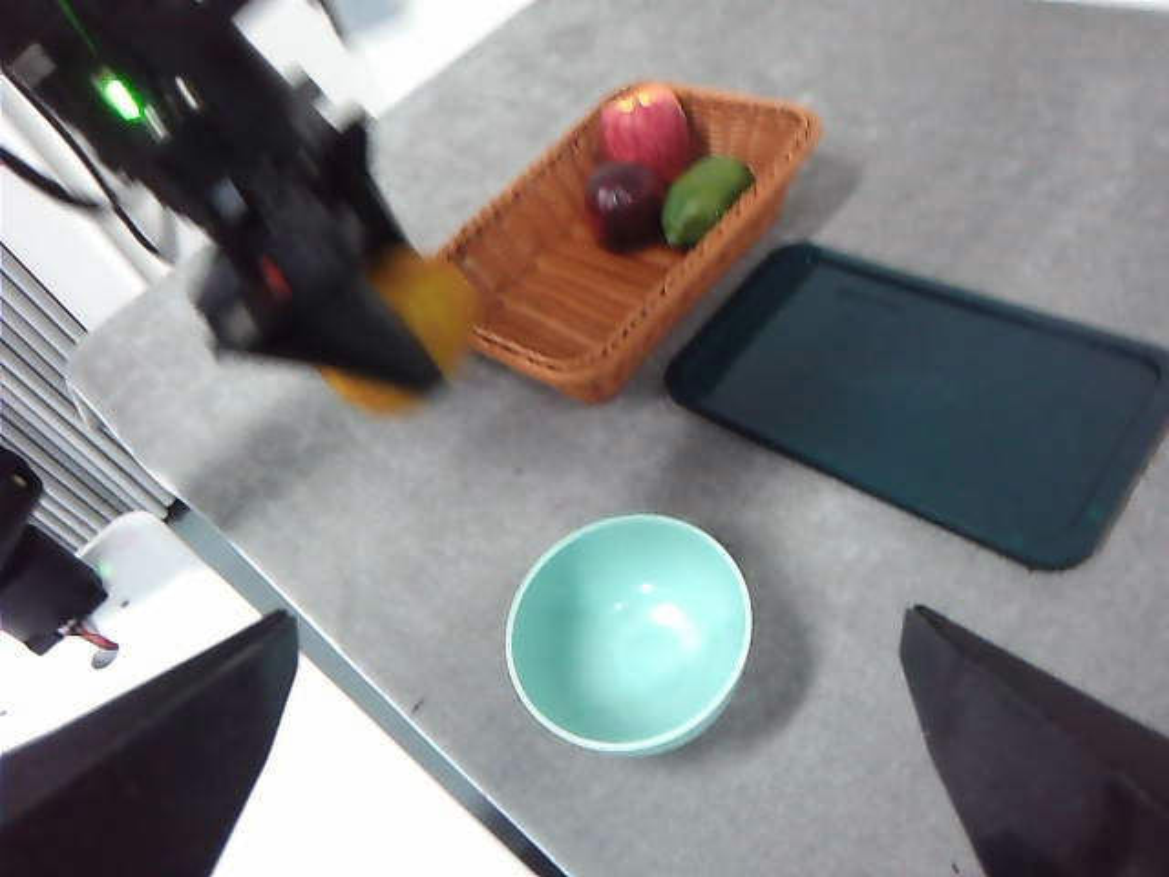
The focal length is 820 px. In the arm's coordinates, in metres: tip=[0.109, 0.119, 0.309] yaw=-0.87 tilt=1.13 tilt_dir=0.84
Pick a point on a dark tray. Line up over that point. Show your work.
Dark tray: at (923, 399)
Going straight down, the gripper lands: below the image
Gap right in the image ≈ 0.118 m
Gap up in the image ≈ 0.286 m
Image right, in the arm's axes = (cos(yaw), sin(yaw)) = (cos(-0.87), sin(-0.87)) = (0.645, -0.764)
Image up, in the arm's axes = (-sin(yaw), cos(yaw)) = (0.764, 0.645)
Move = gap right * image right + gap up * image up = 0.118 * (0.645, -0.764) + 0.286 * (0.764, 0.645) = (0.295, 0.094) m
Target = tip + move = (0.109, 0.119) + (0.295, 0.094) = (0.404, 0.213) m
Length of the move = sqrt(0.295^2 + 0.094^2) = 0.310 m
Lined up before moving (within 0.02 m)? 0.310 >= 0.02, so no
